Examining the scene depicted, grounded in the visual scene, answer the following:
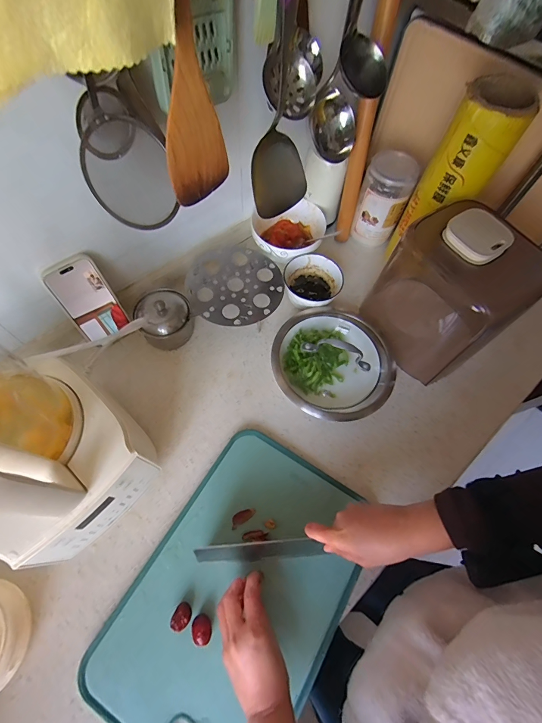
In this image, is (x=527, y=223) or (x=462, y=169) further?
(x=527, y=223)

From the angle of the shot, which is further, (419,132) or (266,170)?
(419,132)

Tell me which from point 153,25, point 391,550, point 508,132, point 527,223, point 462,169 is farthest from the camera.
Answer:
point 527,223

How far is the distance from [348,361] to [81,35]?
1.600 feet

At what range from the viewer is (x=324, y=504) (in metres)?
0.484

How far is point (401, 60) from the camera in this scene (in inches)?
22.71

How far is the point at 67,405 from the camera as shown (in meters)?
0.387

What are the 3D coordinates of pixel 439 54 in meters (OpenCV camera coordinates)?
(0.258, -0.472, 0.521)

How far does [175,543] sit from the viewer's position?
45.5cm

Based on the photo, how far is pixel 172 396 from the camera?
21.87 inches

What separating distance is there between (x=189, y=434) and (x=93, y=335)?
0.227 metres

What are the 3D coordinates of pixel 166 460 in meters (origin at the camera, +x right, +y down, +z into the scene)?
(-0.154, 0.147, 0.502)

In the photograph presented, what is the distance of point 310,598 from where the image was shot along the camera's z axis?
43.4cm

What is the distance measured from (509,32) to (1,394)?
0.671m

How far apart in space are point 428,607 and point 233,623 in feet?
0.679

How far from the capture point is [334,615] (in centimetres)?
42.3

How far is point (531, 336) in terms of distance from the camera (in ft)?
2.152

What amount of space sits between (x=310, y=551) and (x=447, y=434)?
29.1 centimetres

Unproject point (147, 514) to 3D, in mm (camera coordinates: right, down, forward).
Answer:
(-172, 214, 475)

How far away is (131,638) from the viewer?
0.408m

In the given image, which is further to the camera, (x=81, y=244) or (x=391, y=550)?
(x=81, y=244)

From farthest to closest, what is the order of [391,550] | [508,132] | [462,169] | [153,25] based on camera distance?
[462,169], [508,132], [391,550], [153,25]

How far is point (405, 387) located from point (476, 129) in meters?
0.378
